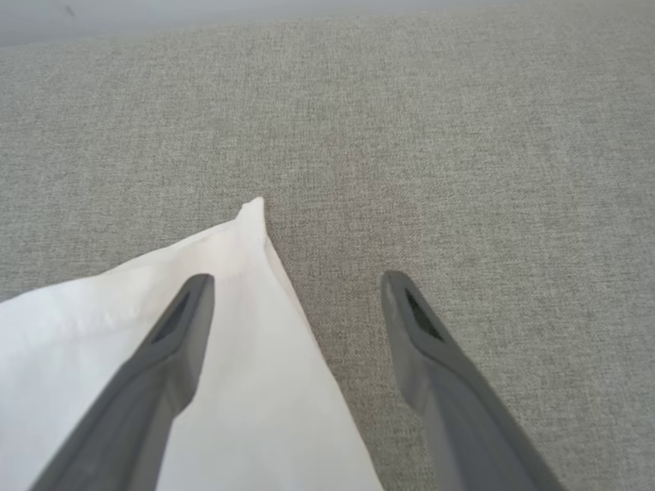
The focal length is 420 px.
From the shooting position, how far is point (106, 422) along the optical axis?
6.3 centimetres

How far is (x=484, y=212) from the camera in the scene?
0.158 meters

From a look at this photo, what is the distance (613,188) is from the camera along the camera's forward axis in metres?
0.164

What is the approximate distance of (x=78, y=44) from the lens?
21.0 centimetres

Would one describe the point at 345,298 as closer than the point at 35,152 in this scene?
Yes

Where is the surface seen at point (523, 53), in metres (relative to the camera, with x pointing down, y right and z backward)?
(-0.086, 0.087, -0.194)

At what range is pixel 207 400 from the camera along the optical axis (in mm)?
128

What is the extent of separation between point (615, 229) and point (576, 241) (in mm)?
16

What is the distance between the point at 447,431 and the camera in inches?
2.76

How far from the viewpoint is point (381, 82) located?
0.187 m

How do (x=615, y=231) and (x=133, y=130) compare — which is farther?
(x=133, y=130)

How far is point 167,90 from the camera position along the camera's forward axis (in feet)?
0.618

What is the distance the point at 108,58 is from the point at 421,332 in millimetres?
201

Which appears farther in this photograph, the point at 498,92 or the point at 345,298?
the point at 498,92

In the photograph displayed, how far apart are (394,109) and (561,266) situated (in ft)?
0.293

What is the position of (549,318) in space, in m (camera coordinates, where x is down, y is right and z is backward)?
(0.025, 0.075, -0.142)

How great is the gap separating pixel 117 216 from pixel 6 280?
0.048 m

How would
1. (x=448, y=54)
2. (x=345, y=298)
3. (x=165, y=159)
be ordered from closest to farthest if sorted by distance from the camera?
1. (x=345, y=298)
2. (x=165, y=159)
3. (x=448, y=54)

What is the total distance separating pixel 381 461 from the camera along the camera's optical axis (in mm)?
124

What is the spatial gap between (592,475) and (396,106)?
149 mm

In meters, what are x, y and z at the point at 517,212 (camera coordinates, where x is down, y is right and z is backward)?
(-0.012, 0.070, -0.158)

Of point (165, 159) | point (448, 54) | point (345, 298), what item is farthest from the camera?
point (448, 54)
